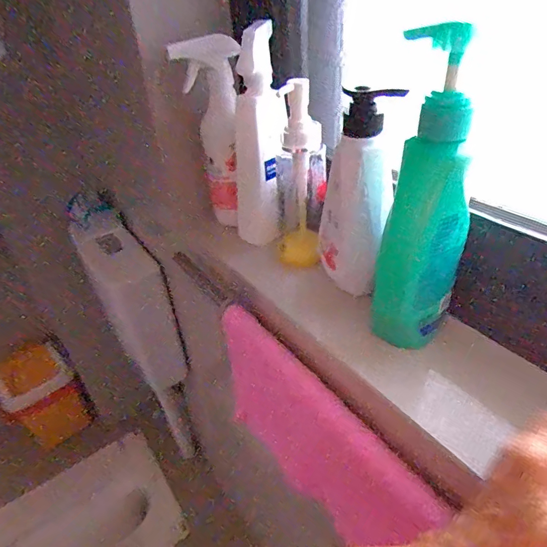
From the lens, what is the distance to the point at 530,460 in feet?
0.673

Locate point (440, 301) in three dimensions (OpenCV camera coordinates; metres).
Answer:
(0.143, 0.024, 0.338)

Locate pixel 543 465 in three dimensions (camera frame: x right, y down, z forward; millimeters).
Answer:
(137, 97, 201)

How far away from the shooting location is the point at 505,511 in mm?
201

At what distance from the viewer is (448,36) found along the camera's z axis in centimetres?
24.2

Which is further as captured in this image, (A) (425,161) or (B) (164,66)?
(B) (164,66)

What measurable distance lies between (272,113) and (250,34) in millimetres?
81

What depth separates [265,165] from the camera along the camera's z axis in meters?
0.471

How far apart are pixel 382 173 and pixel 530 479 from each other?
248mm

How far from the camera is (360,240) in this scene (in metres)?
0.382

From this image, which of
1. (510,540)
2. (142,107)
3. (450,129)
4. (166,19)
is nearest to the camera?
(510,540)

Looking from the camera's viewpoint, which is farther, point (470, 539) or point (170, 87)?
point (170, 87)

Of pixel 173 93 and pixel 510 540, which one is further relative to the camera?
pixel 173 93

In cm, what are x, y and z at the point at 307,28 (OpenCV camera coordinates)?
(4.0, -29.3, 47.1)

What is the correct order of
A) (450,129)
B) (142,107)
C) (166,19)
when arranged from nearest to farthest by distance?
1. (450,129)
2. (142,107)
3. (166,19)

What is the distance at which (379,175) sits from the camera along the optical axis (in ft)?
1.154

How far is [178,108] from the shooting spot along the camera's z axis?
1.597 feet

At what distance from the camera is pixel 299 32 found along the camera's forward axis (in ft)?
1.559

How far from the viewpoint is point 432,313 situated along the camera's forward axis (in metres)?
0.341

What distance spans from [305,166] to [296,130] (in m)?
0.039

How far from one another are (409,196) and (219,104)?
30.7 centimetres

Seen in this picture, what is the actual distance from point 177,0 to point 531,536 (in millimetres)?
551

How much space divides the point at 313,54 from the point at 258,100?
11.7 centimetres
